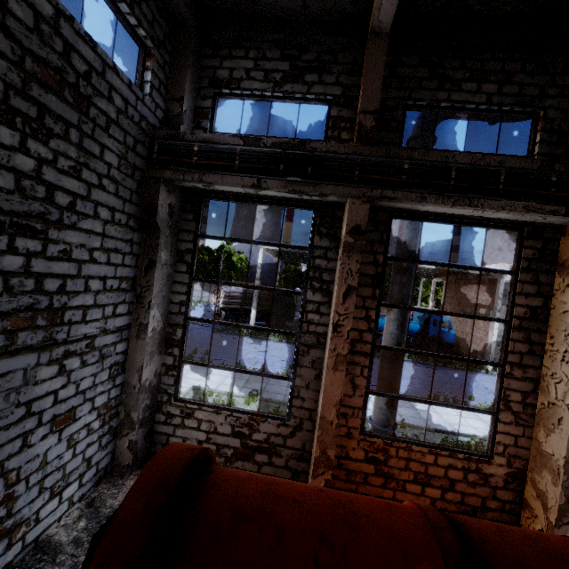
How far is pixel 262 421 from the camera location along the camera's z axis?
6.75m

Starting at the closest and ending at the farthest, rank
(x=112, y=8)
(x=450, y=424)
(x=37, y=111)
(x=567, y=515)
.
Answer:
(x=37, y=111) < (x=112, y=8) < (x=567, y=515) < (x=450, y=424)

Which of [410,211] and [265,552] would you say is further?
[410,211]

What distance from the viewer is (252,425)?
6.78m

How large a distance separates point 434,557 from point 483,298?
29.1 metres

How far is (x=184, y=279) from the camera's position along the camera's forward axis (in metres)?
6.96

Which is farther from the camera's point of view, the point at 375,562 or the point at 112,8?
the point at 112,8

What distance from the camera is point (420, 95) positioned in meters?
6.38

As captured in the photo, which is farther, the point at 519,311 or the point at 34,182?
the point at 519,311

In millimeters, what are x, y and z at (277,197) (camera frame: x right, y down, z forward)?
(-157, -2047, 6719)

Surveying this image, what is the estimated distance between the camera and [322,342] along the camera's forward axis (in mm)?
6605

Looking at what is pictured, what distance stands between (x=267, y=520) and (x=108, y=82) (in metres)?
6.74

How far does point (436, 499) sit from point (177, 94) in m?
10.8

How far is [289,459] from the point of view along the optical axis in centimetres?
668

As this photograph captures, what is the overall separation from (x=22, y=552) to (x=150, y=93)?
826cm

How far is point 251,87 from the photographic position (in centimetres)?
679

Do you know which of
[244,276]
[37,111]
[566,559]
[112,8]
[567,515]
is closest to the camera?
[566,559]

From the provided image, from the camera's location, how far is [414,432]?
35.6 feet

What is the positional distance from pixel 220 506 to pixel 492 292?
29159 mm

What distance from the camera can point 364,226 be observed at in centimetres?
552

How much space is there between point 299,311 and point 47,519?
46.2m

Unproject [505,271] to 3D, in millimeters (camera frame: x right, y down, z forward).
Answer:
(4829, -282, 6219)

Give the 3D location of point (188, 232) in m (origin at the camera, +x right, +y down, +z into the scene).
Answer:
(-2.36, -1.27, 6.95)
